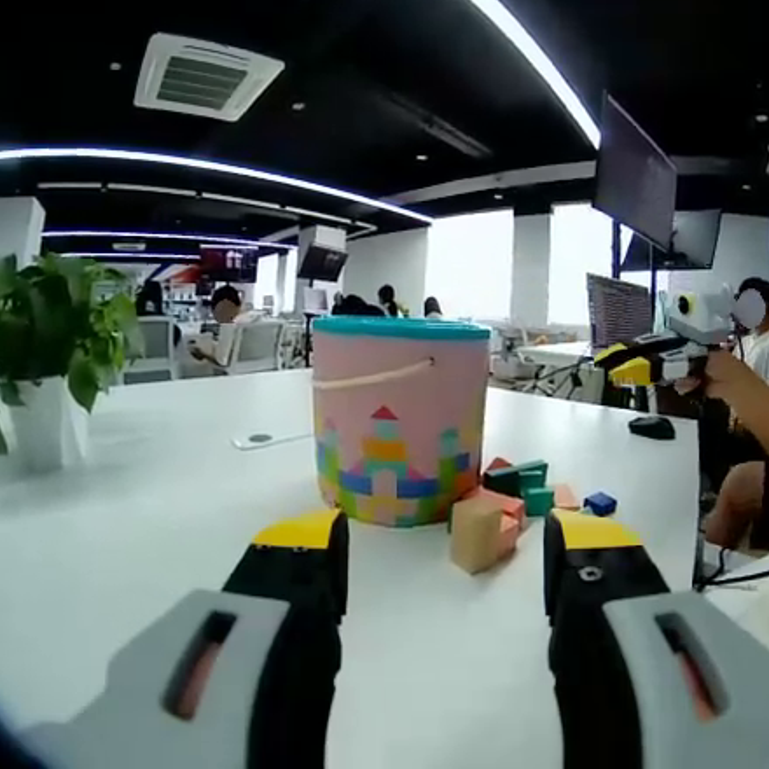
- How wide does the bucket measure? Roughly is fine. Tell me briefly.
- Maybe 173 mm.
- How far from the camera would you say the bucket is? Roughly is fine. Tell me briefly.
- Around 324 mm.
